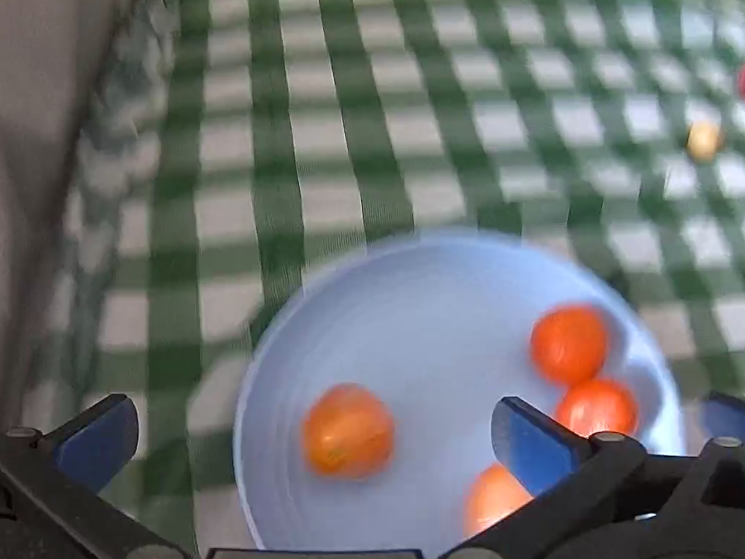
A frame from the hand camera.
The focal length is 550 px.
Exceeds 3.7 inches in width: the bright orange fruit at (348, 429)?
no
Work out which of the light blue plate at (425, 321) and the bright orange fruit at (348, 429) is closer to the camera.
The bright orange fruit is in front.
